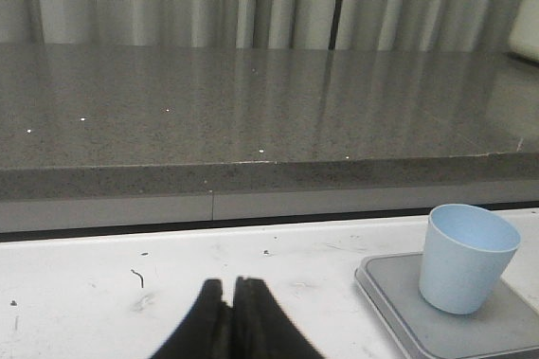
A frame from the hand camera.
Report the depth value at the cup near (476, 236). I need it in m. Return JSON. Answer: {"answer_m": 0.430}
